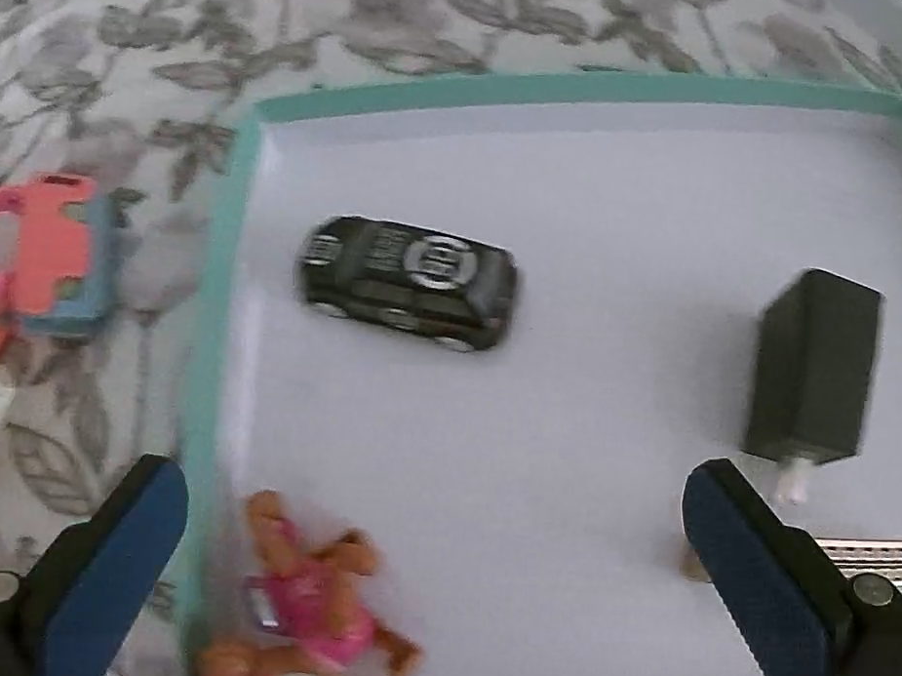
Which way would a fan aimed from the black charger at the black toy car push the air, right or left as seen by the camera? left
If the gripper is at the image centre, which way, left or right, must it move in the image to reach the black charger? right
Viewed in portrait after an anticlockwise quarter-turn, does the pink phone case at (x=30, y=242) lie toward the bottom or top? bottom
